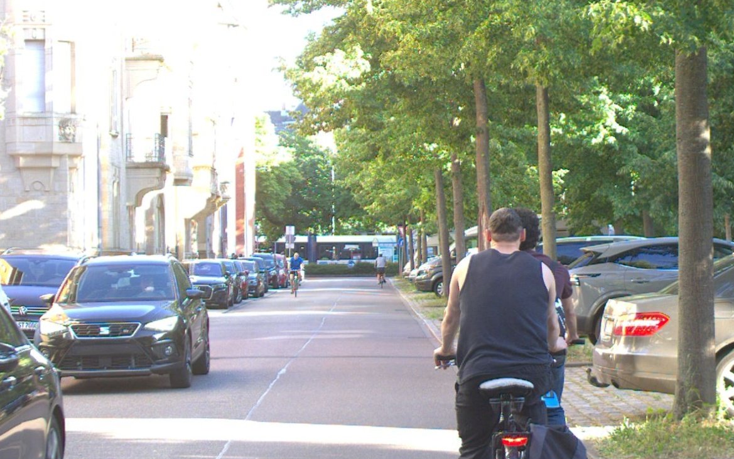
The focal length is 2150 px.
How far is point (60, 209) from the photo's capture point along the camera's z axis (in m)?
59.2

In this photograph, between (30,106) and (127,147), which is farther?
(127,147)

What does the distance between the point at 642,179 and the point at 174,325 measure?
37.9 metres

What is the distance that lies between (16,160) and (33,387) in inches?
1931

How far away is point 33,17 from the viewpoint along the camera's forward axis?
58866 millimetres

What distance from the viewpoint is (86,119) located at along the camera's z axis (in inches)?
2322

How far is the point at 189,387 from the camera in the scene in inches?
965

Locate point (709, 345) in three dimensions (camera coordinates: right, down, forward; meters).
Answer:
(2.50, 0.84, 15.61)

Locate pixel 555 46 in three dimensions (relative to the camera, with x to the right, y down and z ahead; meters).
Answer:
(2.48, -2.39, 28.25)

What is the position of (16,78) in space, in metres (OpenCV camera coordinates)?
(-9.60, -4.09, 59.16)

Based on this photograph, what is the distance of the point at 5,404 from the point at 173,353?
14112 millimetres

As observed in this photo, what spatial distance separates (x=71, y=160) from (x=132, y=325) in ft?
116

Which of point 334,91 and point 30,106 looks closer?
point 334,91

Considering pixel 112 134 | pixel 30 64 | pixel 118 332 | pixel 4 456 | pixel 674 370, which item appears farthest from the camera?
pixel 112 134

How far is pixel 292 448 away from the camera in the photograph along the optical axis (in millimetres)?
17086

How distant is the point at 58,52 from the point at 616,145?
609 inches

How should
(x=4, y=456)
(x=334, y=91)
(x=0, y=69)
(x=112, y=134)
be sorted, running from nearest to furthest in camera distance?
1. (x=4, y=456)
2. (x=334, y=91)
3. (x=0, y=69)
4. (x=112, y=134)

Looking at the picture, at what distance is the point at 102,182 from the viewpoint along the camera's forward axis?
61.2 meters

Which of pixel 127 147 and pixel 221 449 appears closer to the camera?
pixel 221 449

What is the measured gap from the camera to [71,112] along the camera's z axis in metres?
58.8

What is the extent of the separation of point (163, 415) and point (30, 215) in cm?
3931

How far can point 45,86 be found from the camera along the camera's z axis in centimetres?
5903

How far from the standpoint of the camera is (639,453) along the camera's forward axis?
49.9 ft
